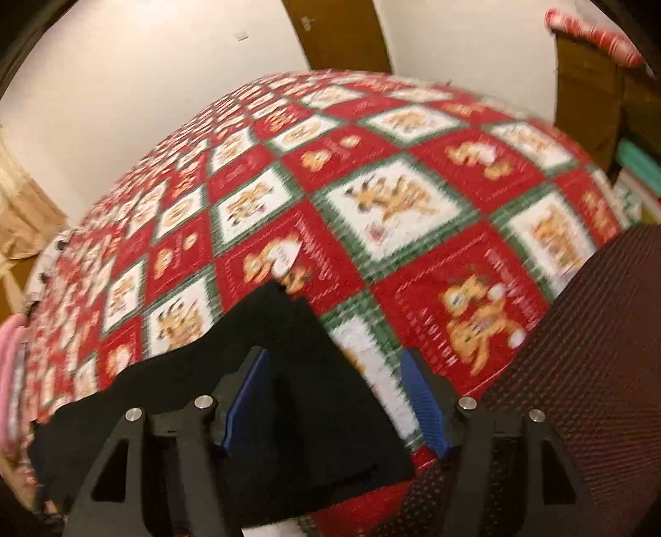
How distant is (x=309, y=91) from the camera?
0.462m

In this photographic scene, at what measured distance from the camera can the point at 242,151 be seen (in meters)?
0.345

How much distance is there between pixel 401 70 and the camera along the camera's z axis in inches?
78.51

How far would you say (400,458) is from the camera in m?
0.096

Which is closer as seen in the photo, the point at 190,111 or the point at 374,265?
the point at 374,265

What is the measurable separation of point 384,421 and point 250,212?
0.668 ft

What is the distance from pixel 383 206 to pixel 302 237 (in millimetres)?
64

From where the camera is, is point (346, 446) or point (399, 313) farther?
point (399, 313)

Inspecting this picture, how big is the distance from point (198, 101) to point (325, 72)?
5.624 feet

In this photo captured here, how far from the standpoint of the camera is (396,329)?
0.437 feet

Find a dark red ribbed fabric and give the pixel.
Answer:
[589,373]

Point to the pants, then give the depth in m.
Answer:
(322, 407), 0.118 m

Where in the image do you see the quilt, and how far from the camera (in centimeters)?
[393, 206], 17.7 centimeters

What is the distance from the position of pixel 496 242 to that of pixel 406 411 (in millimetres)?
115

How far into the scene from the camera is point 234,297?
0.178 metres

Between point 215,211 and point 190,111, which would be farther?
point 190,111

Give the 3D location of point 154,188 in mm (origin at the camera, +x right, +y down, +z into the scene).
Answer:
(-366, -174, 426)

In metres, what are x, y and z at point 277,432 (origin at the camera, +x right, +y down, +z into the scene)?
(-0.029, 0.086, 0.113)

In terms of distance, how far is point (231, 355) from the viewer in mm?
144

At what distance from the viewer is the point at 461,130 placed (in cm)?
20.9
